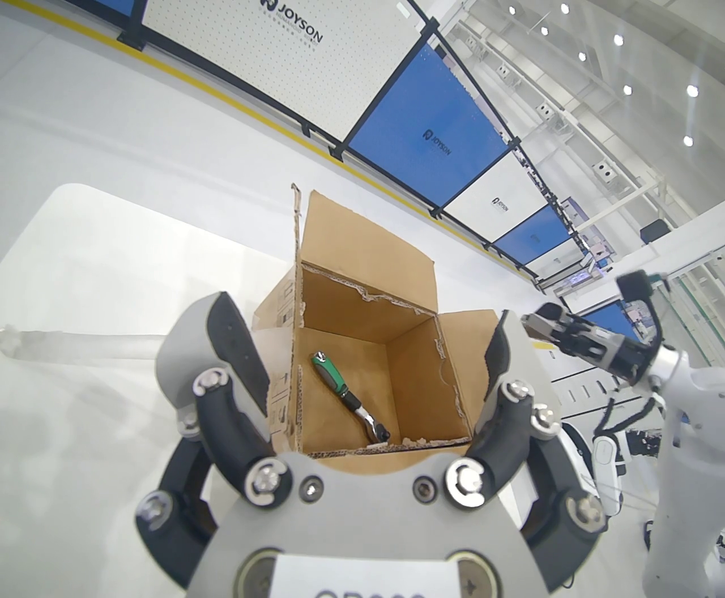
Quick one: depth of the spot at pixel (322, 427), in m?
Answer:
It's about 0.43 meters away.
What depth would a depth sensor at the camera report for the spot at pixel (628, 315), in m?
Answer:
5.49 meters.
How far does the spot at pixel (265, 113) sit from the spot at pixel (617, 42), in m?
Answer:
I'd say 6.99 meters.
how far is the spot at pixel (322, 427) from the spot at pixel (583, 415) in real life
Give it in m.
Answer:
It comes to 3.05 meters.
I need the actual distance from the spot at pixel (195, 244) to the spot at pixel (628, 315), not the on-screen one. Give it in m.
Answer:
Just about 7.72 meters.
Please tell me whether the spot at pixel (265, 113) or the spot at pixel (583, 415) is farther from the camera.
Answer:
It would be the spot at pixel (583, 415).
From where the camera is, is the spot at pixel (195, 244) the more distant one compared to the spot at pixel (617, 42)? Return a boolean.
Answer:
False
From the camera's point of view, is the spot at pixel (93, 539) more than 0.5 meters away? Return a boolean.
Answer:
False
